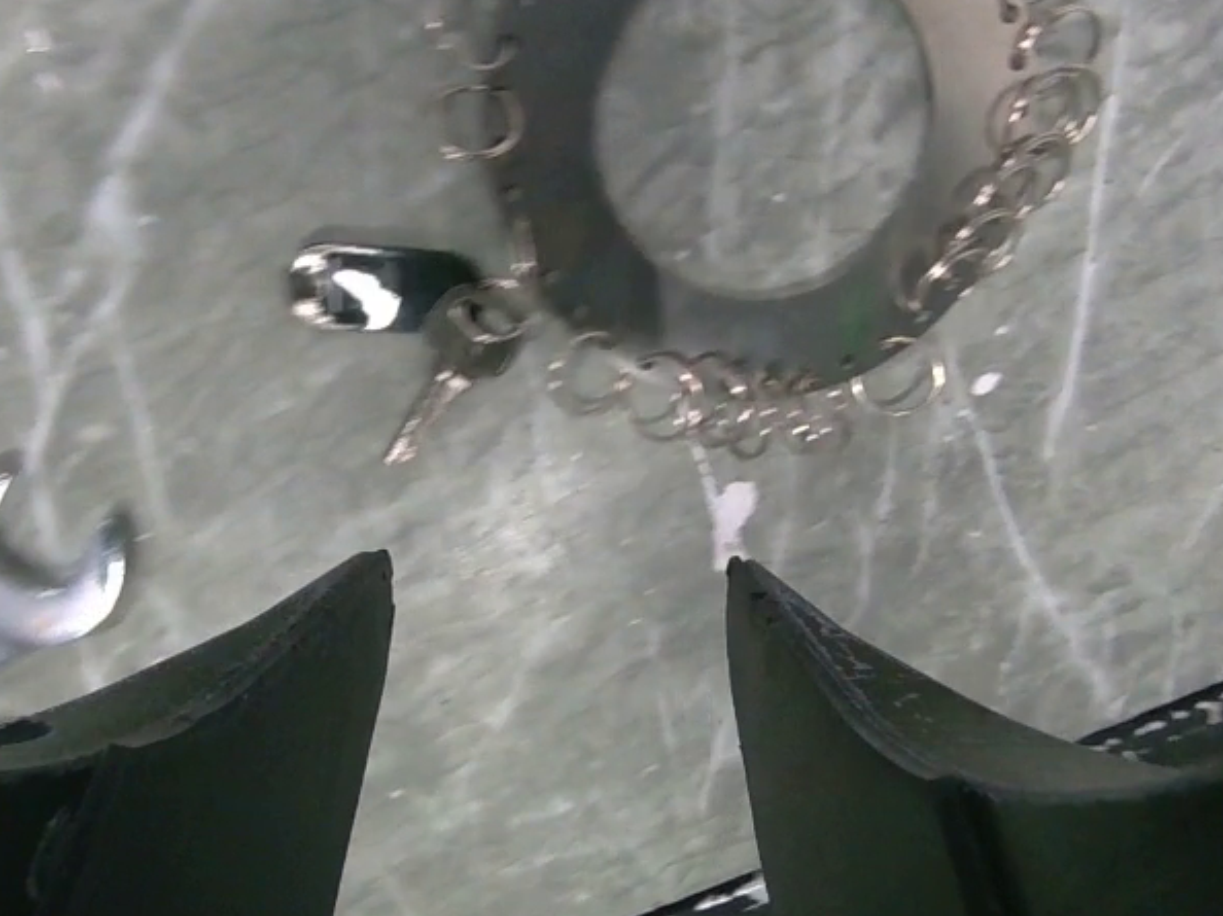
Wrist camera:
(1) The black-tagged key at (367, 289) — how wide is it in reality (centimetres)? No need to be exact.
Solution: 2
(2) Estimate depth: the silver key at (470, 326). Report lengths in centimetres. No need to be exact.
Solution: 23
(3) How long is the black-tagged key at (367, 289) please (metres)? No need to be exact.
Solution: 0.04
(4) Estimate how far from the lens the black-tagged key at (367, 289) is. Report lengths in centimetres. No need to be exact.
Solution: 22
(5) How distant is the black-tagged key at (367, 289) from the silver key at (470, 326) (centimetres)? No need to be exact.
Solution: 3
